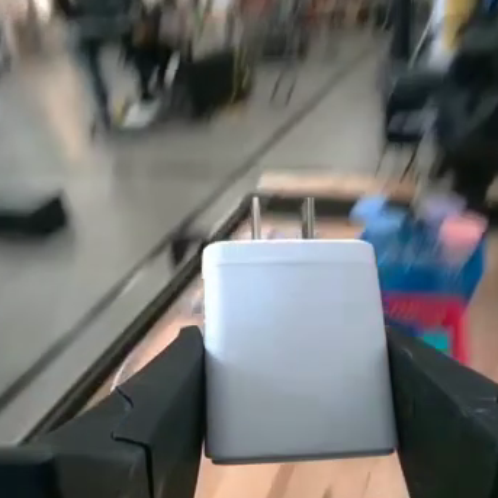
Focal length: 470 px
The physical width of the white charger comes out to 35 mm.
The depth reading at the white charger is 91 mm.
